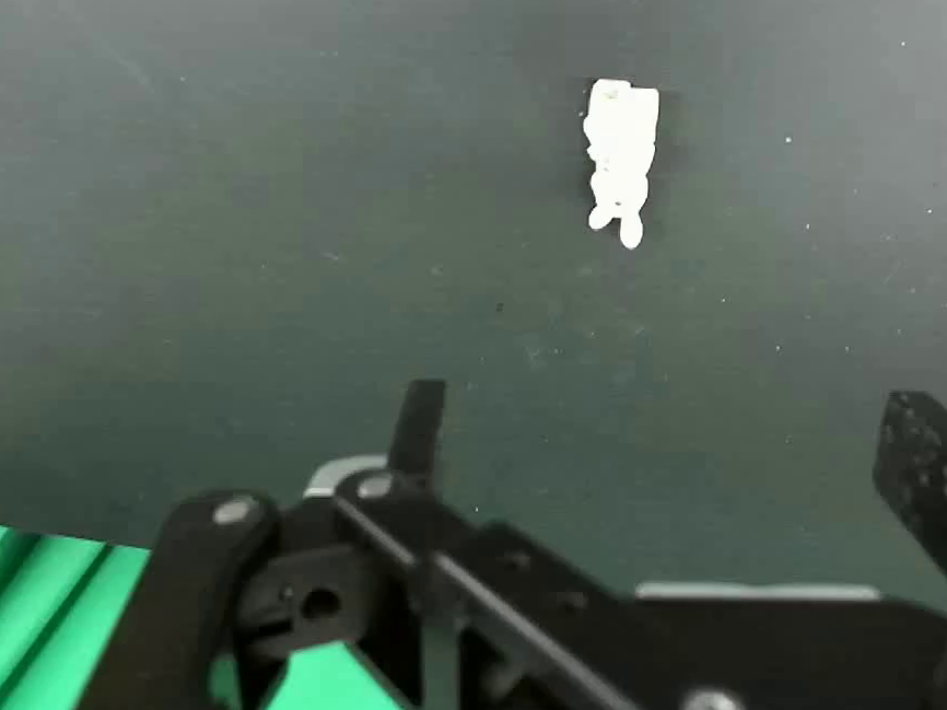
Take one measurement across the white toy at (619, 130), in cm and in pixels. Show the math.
Real span ≈ 8.1 cm
Edges: (611, 221), (624, 80)
Apparent span = √((624 - 611)² + (221 - 80)²) = 142 px
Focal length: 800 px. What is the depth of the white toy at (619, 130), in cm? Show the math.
Distance = focal length · real span / apparent span = 800 · 8.1 / 142 = 45.6 cm
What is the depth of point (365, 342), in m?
0.587
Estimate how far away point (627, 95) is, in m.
0.440
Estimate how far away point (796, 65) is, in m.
0.444
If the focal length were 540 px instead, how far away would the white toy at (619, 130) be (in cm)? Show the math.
Distance = focal length · real span / apparent span = 540 · 8.1 / 142 = 30.8 cm
